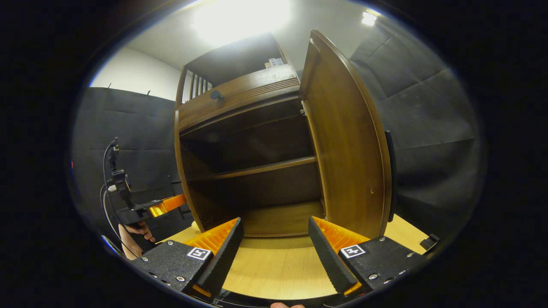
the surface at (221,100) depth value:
43.2 centimetres
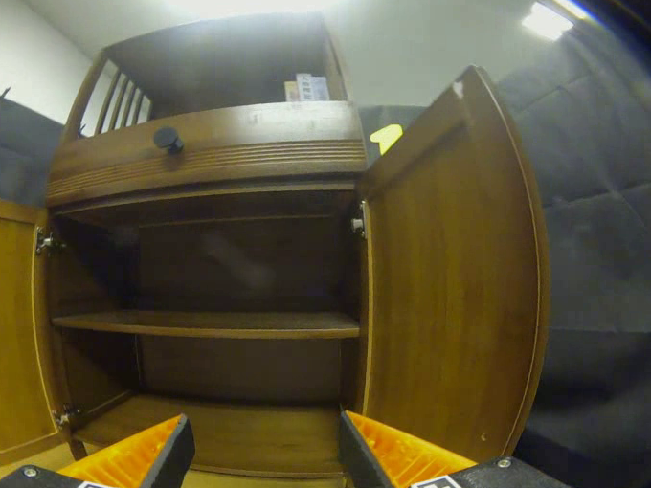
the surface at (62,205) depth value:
40.5 centimetres
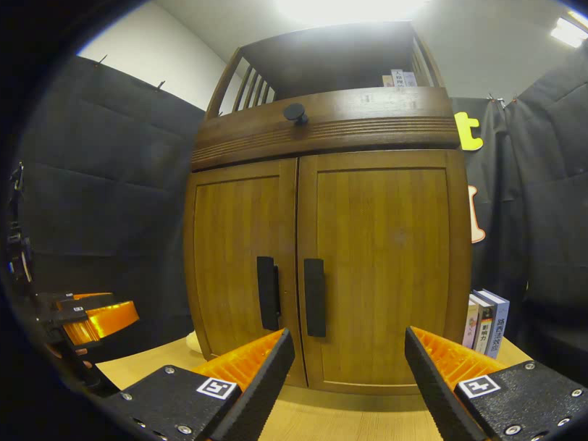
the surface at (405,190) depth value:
32.1 centimetres
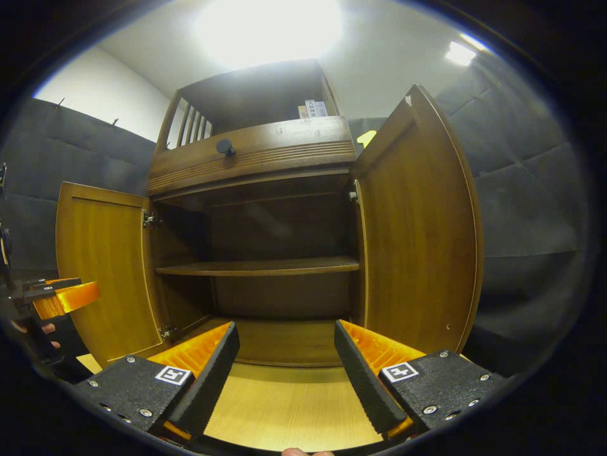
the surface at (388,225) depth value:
33.9 centimetres
